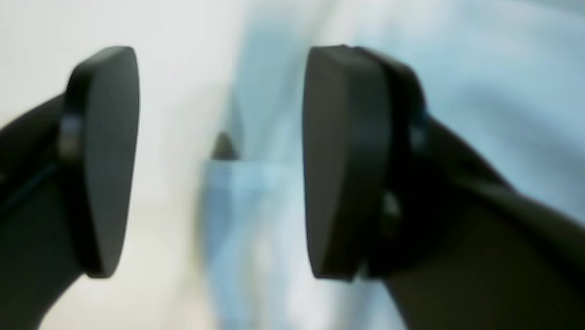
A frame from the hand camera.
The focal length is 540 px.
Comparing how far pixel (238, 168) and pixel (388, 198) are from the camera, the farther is pixel (238, 168).
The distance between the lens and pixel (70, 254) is 91 mm.
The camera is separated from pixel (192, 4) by 175 mm.
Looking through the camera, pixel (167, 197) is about 178 mm away.
